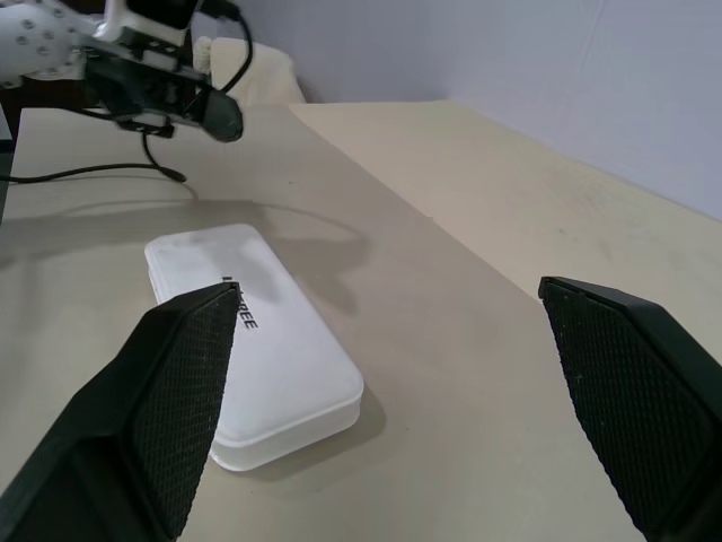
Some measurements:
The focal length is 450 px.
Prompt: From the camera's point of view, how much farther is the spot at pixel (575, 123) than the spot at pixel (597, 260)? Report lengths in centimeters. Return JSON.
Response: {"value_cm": 26.4}

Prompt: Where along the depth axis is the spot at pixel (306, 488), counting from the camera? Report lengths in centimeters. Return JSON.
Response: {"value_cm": 21.5}

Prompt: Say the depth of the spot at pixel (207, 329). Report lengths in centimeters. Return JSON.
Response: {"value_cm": 8.2}

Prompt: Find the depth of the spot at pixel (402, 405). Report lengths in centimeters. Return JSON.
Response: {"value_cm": 26.3}

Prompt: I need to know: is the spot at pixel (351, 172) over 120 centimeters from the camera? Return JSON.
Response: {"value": false}

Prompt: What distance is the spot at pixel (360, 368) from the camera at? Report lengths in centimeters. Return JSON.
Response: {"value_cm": 28.4}

